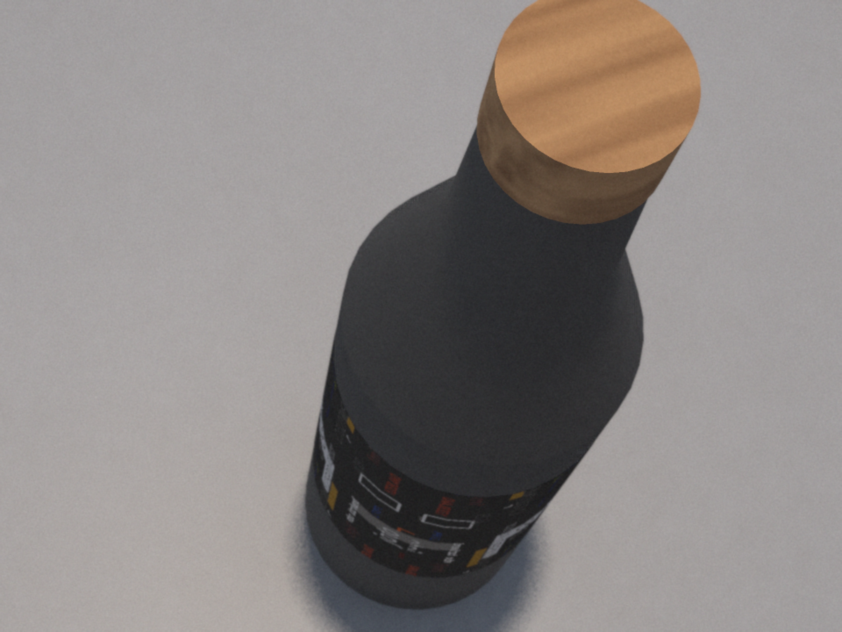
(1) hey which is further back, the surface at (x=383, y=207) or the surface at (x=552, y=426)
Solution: the surface at (x=383, y=207)
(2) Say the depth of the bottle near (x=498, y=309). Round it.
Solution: roughly 27 centimeters
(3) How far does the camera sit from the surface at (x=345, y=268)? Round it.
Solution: roughly 47 centimeters
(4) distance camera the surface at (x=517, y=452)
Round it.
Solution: roughly 30 centimeters
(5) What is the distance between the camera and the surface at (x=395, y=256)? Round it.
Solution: roughly 29 centimeters
